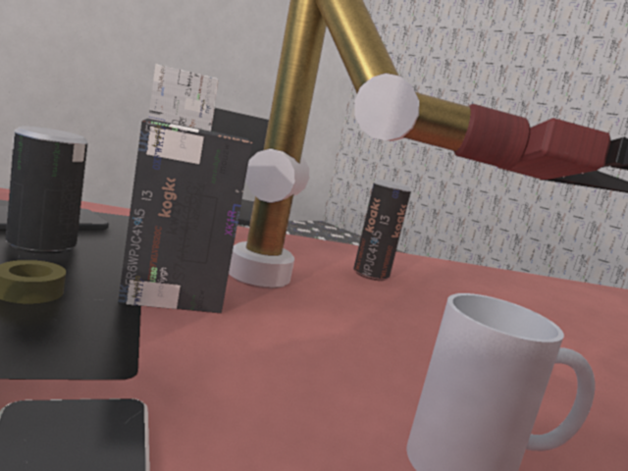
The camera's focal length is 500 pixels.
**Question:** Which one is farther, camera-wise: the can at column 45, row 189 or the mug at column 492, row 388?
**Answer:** The can.

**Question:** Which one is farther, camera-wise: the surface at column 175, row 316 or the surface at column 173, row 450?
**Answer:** The surface at column 175, row 316.

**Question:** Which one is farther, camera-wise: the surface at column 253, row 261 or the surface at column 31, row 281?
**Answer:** The surface at column 253, row 261.

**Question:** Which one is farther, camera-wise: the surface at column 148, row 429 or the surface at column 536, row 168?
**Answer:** The surface at column 536, row 168.

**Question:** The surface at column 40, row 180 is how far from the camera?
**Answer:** Around 0.508 meters.

